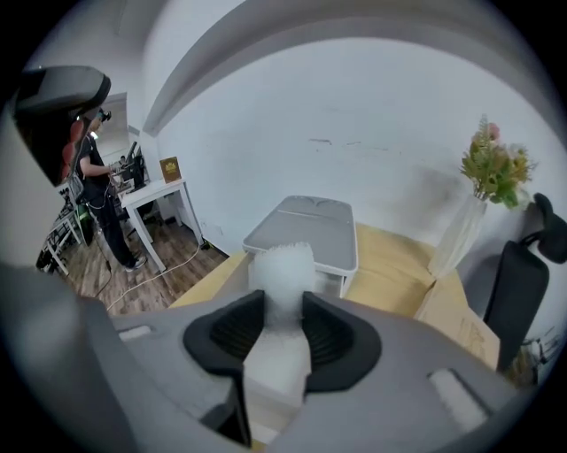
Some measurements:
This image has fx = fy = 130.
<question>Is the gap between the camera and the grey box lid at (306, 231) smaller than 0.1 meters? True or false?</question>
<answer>False</answer>
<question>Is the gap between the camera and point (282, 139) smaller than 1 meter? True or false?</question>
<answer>True</answer>
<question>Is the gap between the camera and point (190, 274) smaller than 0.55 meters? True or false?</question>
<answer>False</answer>
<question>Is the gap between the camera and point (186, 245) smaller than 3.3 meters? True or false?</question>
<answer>True</answer>
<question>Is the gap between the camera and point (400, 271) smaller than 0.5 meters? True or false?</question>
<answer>True</answer>
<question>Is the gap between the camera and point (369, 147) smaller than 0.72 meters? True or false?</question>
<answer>True</answer>
